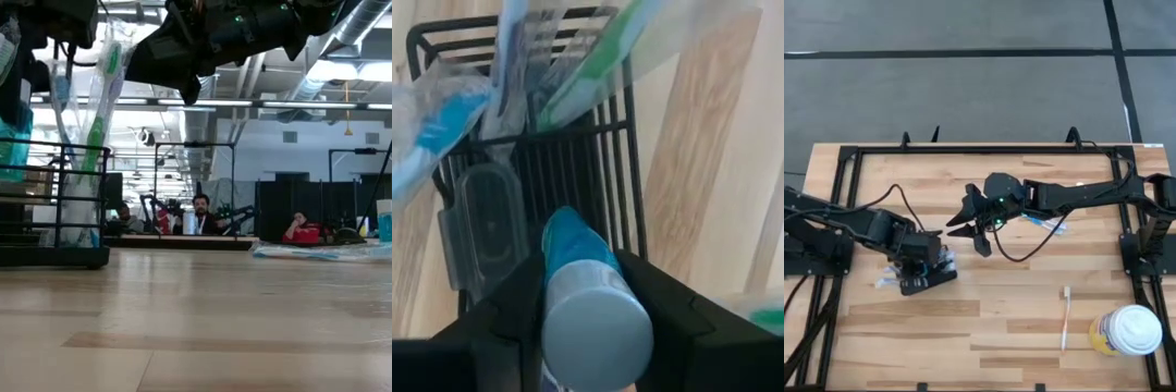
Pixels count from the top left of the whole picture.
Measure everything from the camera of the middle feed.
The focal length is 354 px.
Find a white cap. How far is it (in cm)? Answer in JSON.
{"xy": [594, 316], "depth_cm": 6.8}
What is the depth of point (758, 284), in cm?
25.0
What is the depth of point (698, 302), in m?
0.071
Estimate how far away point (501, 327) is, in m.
0.061
